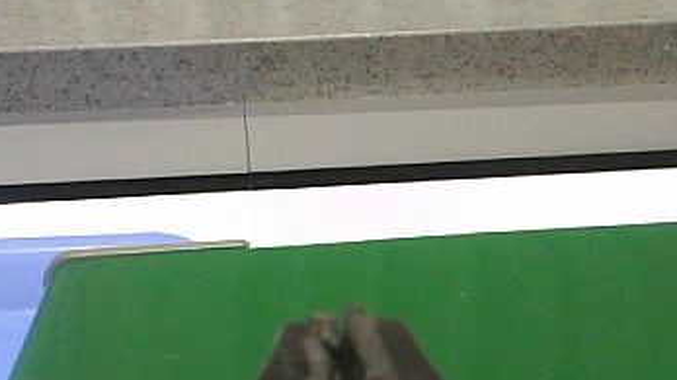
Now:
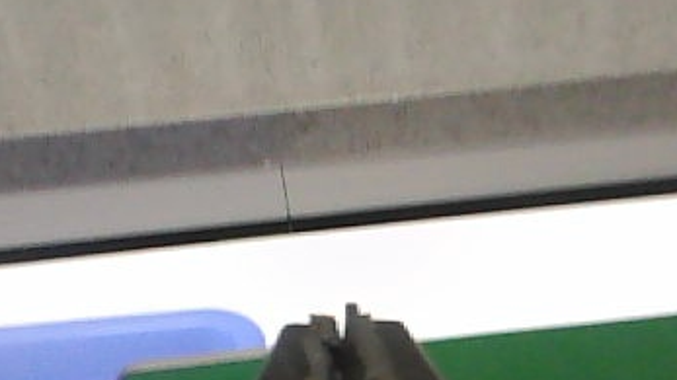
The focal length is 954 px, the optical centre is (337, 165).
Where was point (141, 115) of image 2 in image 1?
[99, 42]
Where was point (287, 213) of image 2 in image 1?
[247, 167]
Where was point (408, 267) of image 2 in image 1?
[372, 214]
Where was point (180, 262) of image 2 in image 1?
[131, 203]
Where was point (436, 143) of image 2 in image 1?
[406, 90]
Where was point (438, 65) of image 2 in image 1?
[412, 14]
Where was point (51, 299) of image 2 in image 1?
out of view
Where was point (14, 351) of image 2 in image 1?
out of view
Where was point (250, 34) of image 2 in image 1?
out of view
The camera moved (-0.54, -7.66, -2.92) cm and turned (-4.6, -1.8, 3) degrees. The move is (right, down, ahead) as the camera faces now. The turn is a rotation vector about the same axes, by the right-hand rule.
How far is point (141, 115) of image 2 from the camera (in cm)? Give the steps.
In image 1: (99, 42)
Lens distortion: small
With the camera's turn undone = (99, 42) rotated by (4.6, 1.8, -3) degrees = (120, -24)
Disparity in y = -24 - 115 = -139 px
Pixels from centre = -24 - 165 = -189 px
Depth = (focal length × move down - pixels from centre × move ahead) / disparity = (954 × (-7.66) - (-189) × (-2.92)) / (-139) = (-7307.64 - 551.88) / (-139) = -7859.52 / (-139) = 56.5 cm
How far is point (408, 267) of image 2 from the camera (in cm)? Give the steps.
In image 1: (372, 214)
Lens distortion: small
With the camera's turn undone = (372, 214) rotated by (4.6, 1.8, -3) degrees = (403, 135)
Disparity in y = 135 - 267 = -132 px
Pixels from centre = 135 - 165 = -30 px
Depth = (focal length × move down - pixels from centre × move ahead) / disparity = (954 × (-7.66) - (-30) × (-2.92)) / (-132) = (-7307.64 - 87.6) / (-132) = -7395.24 / (-132) = 56.0 cm
